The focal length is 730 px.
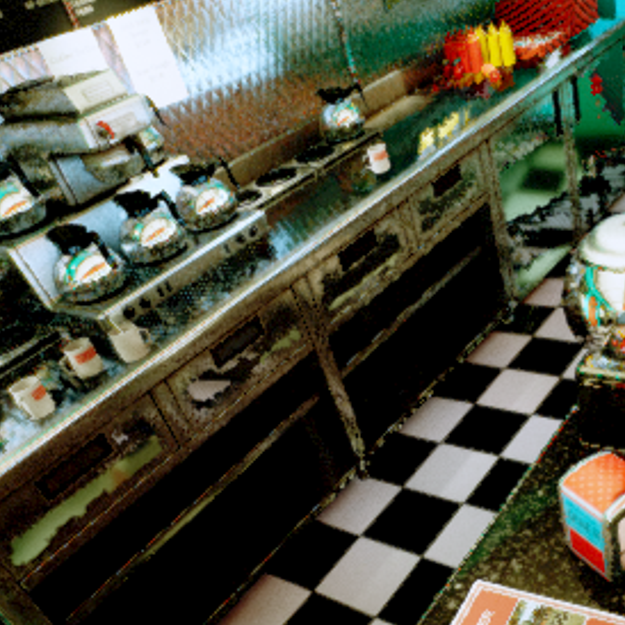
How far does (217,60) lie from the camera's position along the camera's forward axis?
3753 mm

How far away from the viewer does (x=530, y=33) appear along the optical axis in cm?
500

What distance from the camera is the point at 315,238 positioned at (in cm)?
304

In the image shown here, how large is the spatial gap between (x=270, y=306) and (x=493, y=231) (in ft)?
5.45

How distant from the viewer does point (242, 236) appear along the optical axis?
120 inches

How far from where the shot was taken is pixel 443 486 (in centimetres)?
319

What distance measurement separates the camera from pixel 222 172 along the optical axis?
148 inches

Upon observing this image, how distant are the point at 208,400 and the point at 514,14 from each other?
3.66 m

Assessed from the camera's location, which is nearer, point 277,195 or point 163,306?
point 163,306

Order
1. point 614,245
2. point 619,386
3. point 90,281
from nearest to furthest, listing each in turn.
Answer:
point 614,245 → point 619,386 → point 90,281

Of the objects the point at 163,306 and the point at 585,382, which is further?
the point at 163,306

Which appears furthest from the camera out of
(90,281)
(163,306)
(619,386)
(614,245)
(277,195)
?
(277,195)

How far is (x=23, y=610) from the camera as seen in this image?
226cm

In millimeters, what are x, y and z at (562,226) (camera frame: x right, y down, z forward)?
(1603, -533, 4606)

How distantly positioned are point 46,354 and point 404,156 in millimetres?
1854

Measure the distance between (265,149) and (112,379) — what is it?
1833 millimetres

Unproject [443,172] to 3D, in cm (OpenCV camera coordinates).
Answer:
(65, -65, 363)

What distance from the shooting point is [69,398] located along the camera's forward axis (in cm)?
244

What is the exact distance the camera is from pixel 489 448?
3327mm

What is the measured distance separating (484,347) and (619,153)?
204cm

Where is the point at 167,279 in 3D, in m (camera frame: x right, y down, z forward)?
(-0.49, -0.09, 2.82)

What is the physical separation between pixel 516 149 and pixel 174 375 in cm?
245

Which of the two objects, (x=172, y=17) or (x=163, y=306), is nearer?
(x=163, y=306)
